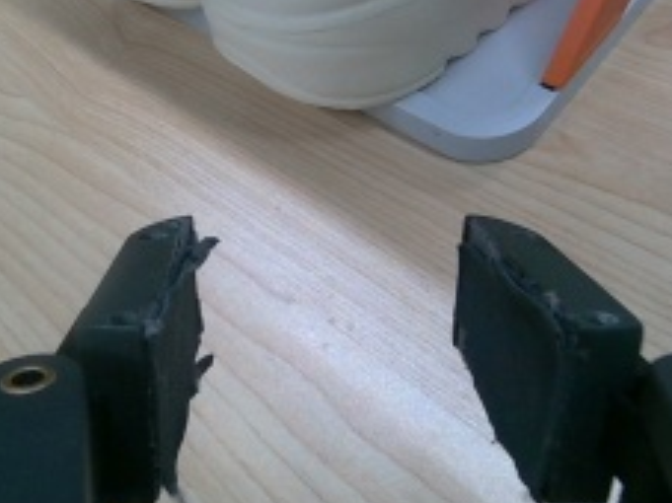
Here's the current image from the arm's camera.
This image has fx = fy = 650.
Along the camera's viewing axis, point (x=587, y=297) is 0.079 meters out.
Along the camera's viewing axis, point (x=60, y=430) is 0.060 meters out.
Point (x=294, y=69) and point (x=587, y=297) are 0.136 meters apart.
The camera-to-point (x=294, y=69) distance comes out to 0.193 meters.
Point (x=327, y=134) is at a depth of 0.226 meters.
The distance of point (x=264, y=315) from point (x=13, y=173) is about 0.122 meters.
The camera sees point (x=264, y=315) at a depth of 0.195 meters.
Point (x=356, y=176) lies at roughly 0.216 meters from the camera.
